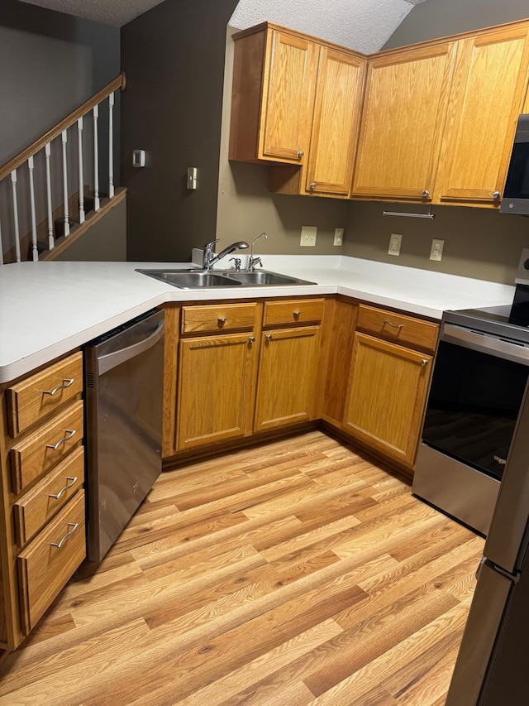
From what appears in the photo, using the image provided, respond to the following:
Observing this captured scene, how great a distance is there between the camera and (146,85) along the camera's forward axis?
11.1ft

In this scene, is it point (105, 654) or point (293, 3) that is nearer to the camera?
point (105, 654)

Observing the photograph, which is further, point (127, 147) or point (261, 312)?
point (127, 147)

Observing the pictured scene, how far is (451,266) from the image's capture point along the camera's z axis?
9.27 ft

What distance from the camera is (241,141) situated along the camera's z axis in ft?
8.98

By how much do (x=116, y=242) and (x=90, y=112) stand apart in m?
1.38

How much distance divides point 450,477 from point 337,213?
1921 mm

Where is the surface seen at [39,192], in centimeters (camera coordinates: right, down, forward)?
(-187, -133, 423)

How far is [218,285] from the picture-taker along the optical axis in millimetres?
2562

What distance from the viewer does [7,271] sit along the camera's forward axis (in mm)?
2270

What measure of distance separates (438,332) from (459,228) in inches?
32.6

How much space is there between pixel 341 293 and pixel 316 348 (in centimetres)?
32

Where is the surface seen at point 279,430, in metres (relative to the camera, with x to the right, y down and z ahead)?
(0.09, 0.44, 2.91)

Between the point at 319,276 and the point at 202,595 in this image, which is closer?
the point at 202,595

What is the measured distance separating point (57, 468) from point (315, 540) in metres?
1.09

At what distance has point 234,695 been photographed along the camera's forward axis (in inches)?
54.8

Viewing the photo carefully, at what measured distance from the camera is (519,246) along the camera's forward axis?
251cm

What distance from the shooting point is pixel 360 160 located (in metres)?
2.96

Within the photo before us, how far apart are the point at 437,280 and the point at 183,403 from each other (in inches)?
63.1

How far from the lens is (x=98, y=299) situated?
1825mm

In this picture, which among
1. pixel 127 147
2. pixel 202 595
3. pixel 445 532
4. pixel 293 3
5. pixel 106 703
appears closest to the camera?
pixel 106 703

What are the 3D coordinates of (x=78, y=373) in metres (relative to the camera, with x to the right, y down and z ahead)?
(-0.55, 0.06, 1.52)

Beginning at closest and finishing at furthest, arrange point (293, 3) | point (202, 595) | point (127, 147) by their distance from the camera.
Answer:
point (202, 595) < point (293, 3) < point (127, 147)
